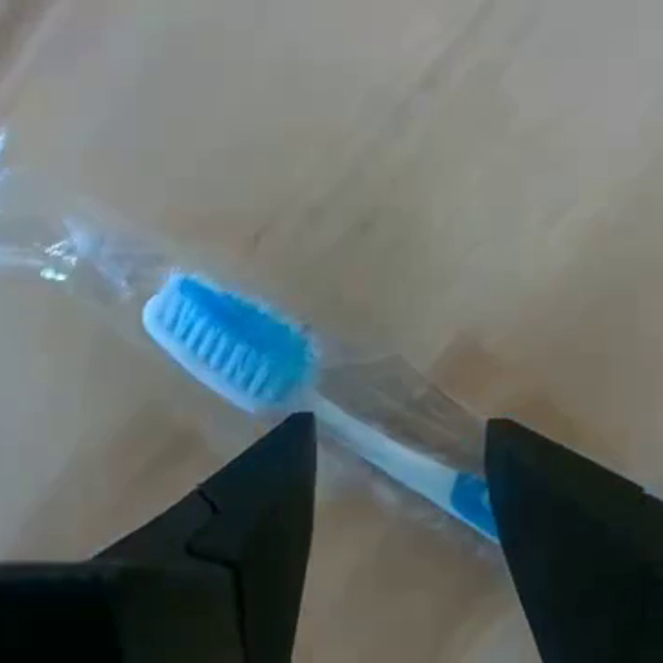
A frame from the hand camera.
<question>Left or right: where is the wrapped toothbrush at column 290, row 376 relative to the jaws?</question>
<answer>Left</answer>
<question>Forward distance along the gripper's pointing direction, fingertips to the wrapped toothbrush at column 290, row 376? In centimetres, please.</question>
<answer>Approximately 0.6 centimetres</answer>
